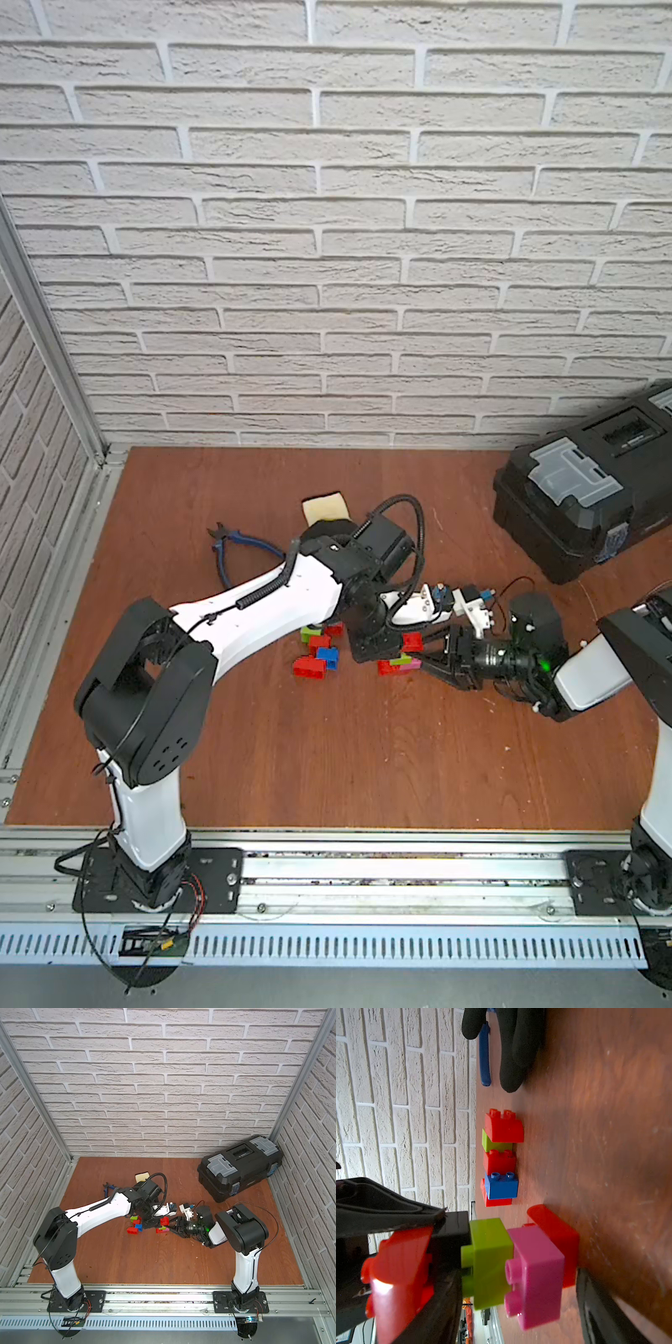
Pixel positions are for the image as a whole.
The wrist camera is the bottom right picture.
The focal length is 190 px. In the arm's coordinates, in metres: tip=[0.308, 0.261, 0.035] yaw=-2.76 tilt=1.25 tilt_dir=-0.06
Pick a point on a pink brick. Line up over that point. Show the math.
Pink brick: at (536, 1275)
Going straight down, the gripper lands at: (523, 1280)
Gap right in the picture: about 0.016 m
Gap up in the picture: about 0.011 m
Picture right, in the arm's axes = (cos(yaw), sin(yaw)) = (cos(-2.76), sin(-2.76)) = (-0.928, -0.372)
Picture up, in the arm's axes = (-sin(yaw), cos(yaw)) = (0.372, -0.928)
Move = gap right * picture right + gap up * picture up = 0.016 * (-0.928, -0.372) + 0.011 * (0.372, -0.928) = (-0.011, -0.016) m
Goal = tip + move = (0.308, 0.261) + (-0.011, -0.016) = (0.297, 0.245) m
Distance to move = sqrt((-0.011)^2 + (-0.016)^2) = 0.019 m
Lined up to begin with (within 0.02 m)? 0.019 < 0.02, so yes
